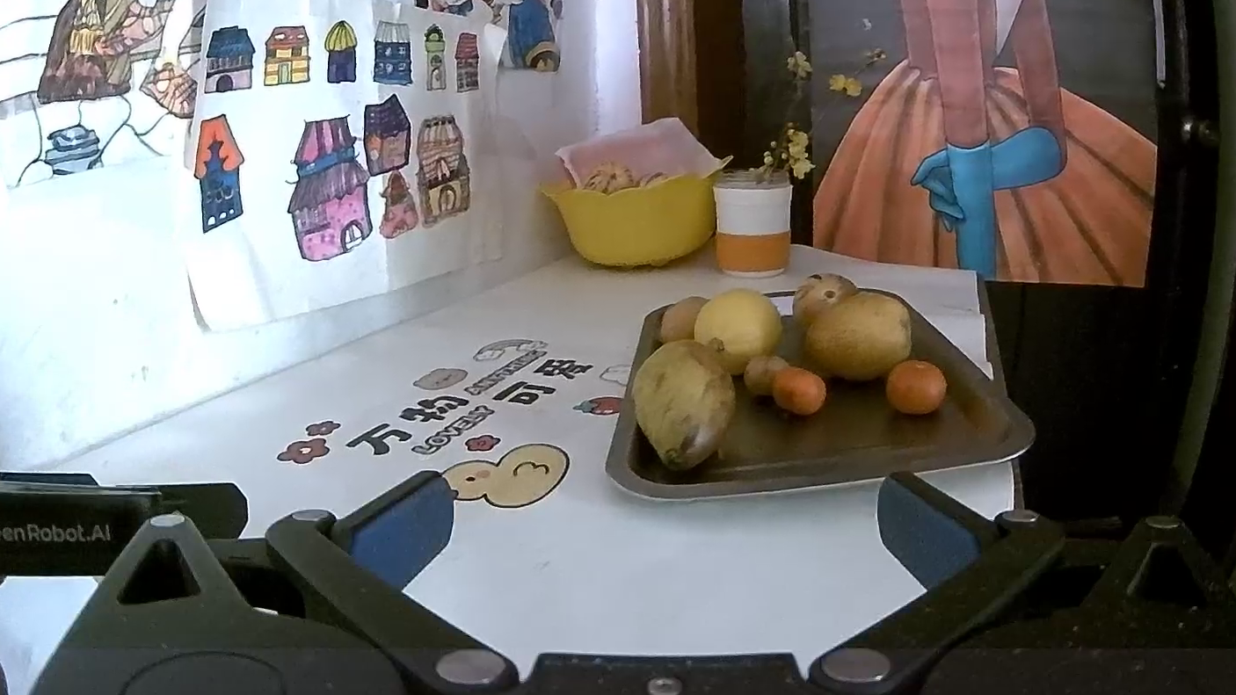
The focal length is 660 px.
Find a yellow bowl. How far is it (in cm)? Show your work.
Position in the image: (659, 223)
Edge pixels: (631, 188), (639, 266)
Size in the image = sqrt((639 - 631)^2 + (266 - 188)^2) = 78 px
Physical size ≈ 9.0 cm
Depth = focal length * physical size / size in the image = 660 * 9.0 / 78 = 76.2 cm
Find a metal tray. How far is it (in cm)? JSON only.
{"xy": [855, 441], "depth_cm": 34.1}
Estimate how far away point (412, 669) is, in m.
0.053
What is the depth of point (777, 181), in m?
0.713
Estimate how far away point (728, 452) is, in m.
0.345
